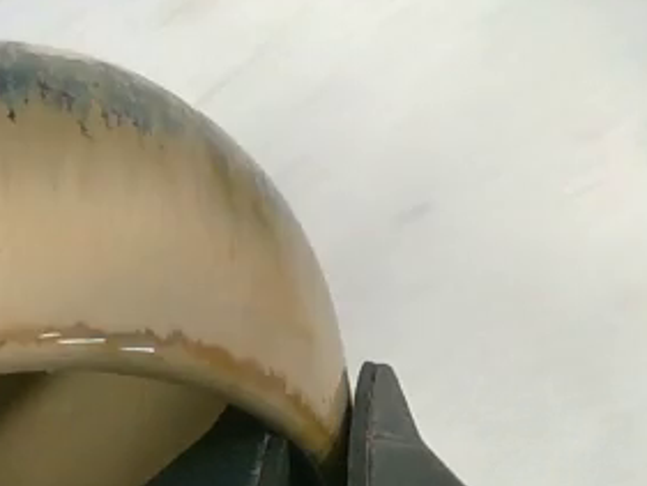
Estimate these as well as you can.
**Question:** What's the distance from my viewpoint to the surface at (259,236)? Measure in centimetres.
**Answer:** 11 cm

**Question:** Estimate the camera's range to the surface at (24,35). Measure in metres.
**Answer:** 0.37 m

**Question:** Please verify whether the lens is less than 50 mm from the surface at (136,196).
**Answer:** no

